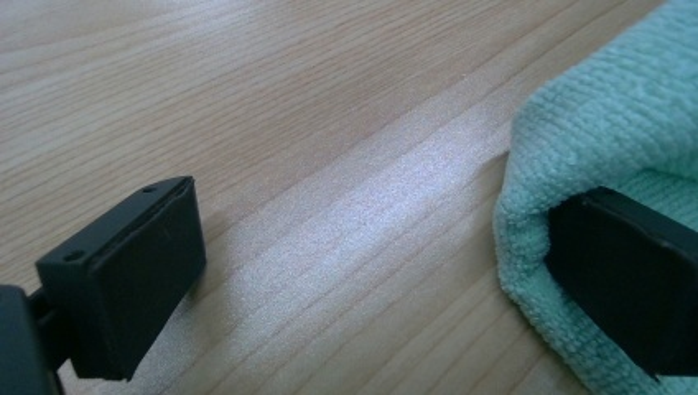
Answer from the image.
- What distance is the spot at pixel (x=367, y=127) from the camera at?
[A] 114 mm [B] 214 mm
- A
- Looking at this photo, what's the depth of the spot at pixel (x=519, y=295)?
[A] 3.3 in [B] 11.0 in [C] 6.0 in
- A
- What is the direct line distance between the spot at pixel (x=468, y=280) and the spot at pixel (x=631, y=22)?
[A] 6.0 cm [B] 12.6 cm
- B
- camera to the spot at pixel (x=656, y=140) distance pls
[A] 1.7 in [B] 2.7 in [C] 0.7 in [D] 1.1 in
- B
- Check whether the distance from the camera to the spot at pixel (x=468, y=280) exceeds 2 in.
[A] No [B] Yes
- B
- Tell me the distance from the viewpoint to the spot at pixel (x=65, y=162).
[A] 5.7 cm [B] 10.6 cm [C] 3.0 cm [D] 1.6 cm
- B
